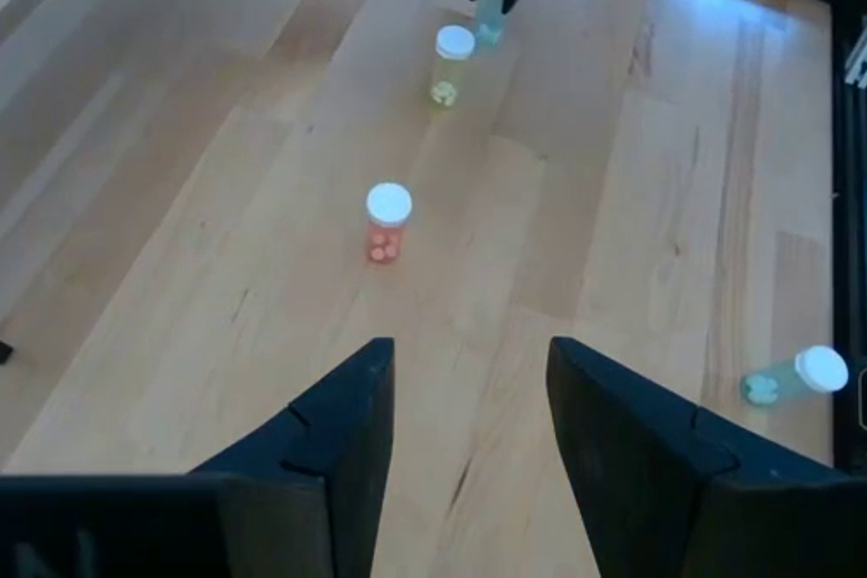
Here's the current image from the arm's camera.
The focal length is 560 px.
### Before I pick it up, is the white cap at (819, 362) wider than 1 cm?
Yes.

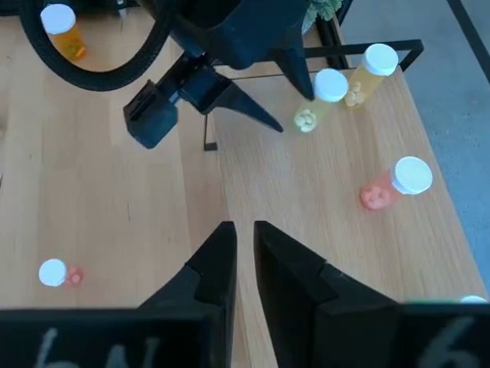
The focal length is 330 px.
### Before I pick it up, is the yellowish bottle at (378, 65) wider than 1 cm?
Yes.

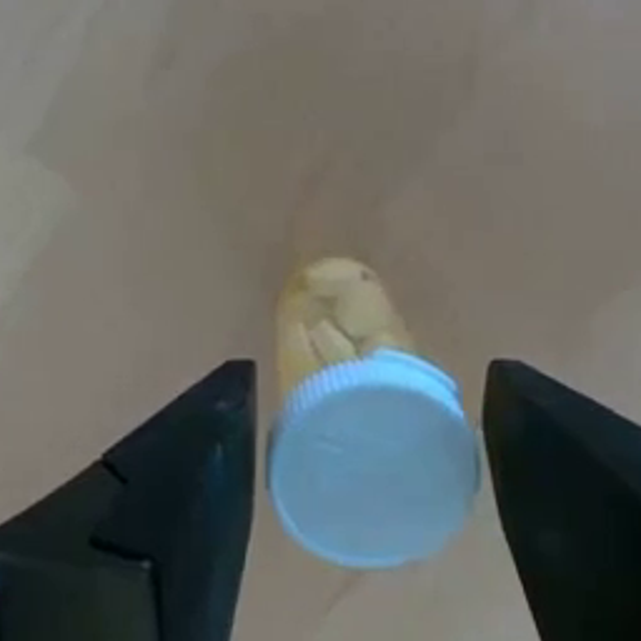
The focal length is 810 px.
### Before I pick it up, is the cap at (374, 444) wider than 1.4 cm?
Yes.

